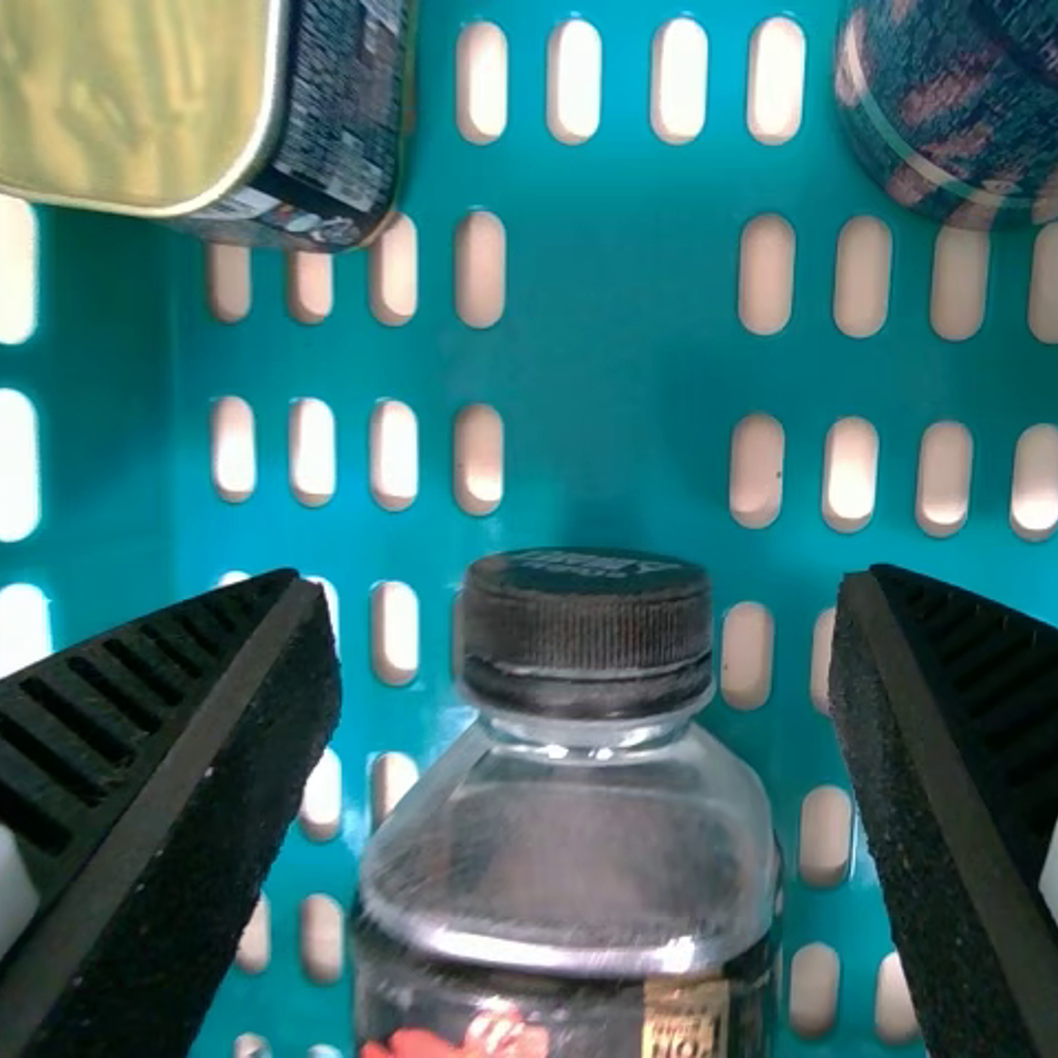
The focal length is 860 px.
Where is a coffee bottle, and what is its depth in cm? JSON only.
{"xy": [574, 829], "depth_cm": 12.1}
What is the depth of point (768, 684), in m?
0.172
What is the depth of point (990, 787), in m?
0.079
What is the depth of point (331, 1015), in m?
0.194
